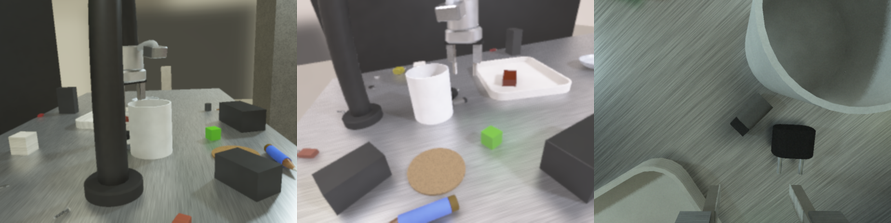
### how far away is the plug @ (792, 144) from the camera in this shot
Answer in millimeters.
Somewhere near 174mm.

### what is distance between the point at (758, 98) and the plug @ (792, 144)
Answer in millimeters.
roughly 47mm

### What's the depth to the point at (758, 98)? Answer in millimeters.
Around 182mm.

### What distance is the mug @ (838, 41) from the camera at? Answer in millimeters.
Approximately 184mm.

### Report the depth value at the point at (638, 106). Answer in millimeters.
Roughly 192mm.

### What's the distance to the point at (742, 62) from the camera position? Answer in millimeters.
About 188mm from the camera.

